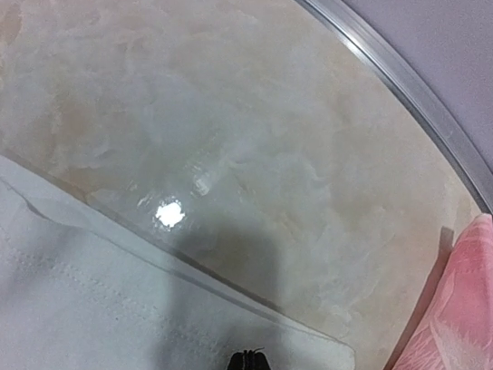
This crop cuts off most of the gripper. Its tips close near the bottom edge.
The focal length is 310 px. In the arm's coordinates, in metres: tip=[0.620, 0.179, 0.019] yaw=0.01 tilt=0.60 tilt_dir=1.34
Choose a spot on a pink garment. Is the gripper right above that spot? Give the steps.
Pink garment: pixel (460, 335)
Going straight down, the gripper lands at: (247, 365)
Offset right in the picture ~ 0.074 m
Offset up in the picture ~ 0.003 m
Picture right, in the arm's axes = (cos(yaw), sin(yaw)) = (cos(0.01), sin(0.01)) = (1.000, 0.010)
Picture up, in the arm's axes = (-sin(yaw), cos(yaw)) = (-0.010, 1.000)
Move = offset right * picture right + offset up * picture up = 0.074 * (1.000, 0.010) + 0.003 * (-0.010, 1.000) = (0.074, 0.004) m
Target = tip + move = (0.620, 0.179) + (0.074, 0.004) = (0.694, 0.183) m
Length of the move = sqrt(0.074**2 + 0.004**2) = 0.074 m
Lined up (within 0.02 m)? 0.074 >= 0.02, so no
